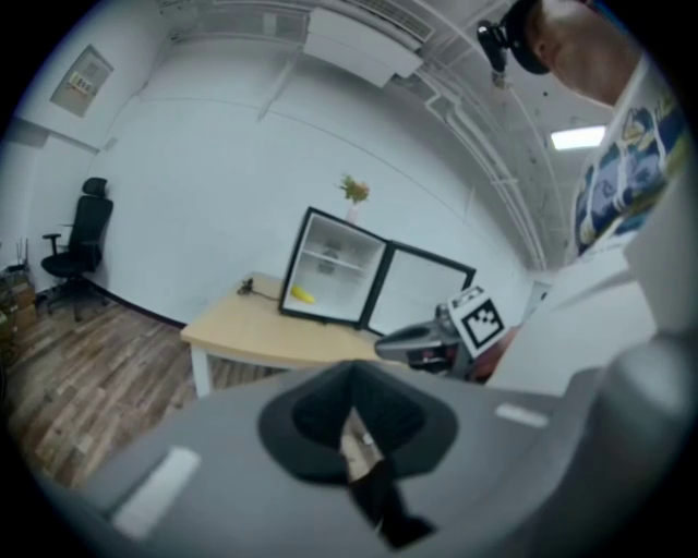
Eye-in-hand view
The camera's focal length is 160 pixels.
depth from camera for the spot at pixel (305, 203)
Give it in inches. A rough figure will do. The spot at pixel (305, 203) is at a depth of 49in.
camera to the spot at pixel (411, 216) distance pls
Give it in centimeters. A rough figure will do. The depth of the spot at pixel (411, 216) is 164cm.
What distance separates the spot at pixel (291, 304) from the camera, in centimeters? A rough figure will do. The range from the camera to the spot at pixel (291, 304) is 71cm.
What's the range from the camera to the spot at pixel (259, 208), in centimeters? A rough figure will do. The spot at pixel (259, 208) has a depth from the camera of 114cm.
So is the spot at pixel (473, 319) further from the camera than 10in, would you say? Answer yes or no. No.
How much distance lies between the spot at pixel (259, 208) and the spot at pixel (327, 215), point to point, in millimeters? As the crow flies, the spot at pixel (259, 208) to the spot at pixel (327, 215) is 846mm.
